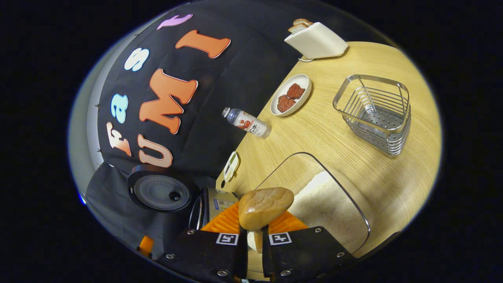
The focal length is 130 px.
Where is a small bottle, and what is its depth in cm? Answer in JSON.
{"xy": [238, 117], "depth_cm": 40.4}
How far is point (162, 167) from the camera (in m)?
0.716
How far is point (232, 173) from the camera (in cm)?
58.9
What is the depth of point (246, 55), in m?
0.474
